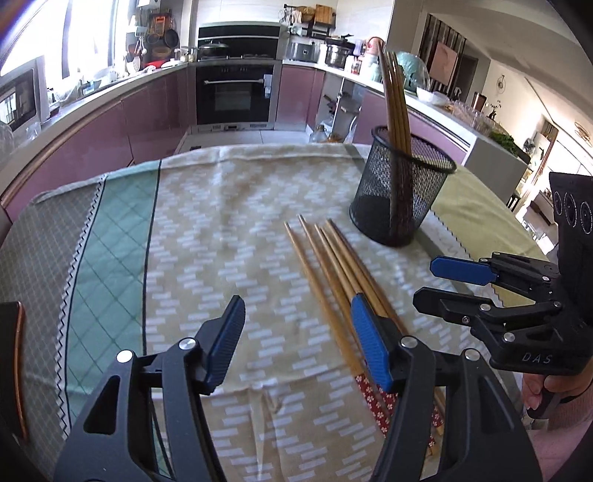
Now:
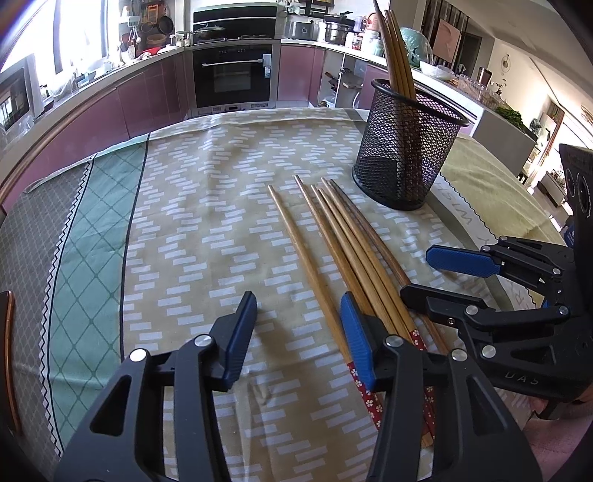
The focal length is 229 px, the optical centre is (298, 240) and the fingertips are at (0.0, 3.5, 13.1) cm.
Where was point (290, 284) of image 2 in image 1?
[295, 313]
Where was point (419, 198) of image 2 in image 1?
[409, 234]
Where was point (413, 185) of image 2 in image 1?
[403, 224]
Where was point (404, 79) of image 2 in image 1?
[402, 131]
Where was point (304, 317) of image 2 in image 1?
[308, 342]
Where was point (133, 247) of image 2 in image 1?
[152, 274]
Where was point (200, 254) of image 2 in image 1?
[217, 285]
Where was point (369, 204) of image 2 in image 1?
[363, 242]
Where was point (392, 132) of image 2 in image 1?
[387, 174]
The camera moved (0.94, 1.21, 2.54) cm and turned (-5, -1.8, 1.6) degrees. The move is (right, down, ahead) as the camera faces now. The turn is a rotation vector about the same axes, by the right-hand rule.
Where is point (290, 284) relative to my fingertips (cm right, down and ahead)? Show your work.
In image 1: (295, 313)
Lens distortion: small
Corrected for the turn = (295, 313) rotated by (5, 1.8, -1.6) degrees = (304, 291)
Parallax in x = 304 − 290 = 14 px
Pixels from centre = 304 − 298 = 6 px
Depth = (focal length × move right − pixels from centre × move ahead) / parallax = (229 × 0.94 − 6 × 2.54) / 14 = (215.26 − 15.24) / 14 = 200.02 / 14 = 14.3 cm
Right of the camera = (x − centre x) × depth / focal length = (290 − 298) × 14.3 / 229 = -0.5 cm
Down from the camera = (y − centre y) × depth / focal length = (284 − 240) × 14.3 / 229 = 2.7 cm
From the fingertips = (right, down, depth) − fingertips = (-0.5, 2.7, 14.3) − (0.0, 3.5, 13.1) = (-0.5, -0.8, 1.2) cm
Is that point where the fingertips would close? maybe
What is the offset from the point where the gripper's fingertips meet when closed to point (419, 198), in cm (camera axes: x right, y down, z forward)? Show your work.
In image 1: (409, 234)
Lens distortion: too large to triangulate
Depth by eye ≈ 18.5 cm
Right of the camera ≈ 11.1 cm
Down from the camera ≈ -3.8 cm
From the fingertips = (right, down, depth) − fingertips = (11.1, -3.8, 18.5) − (0.0, 3.5, 13.1) = (11.1, -7.3, 5.4) cm
Is that point where the fingertips would close? no
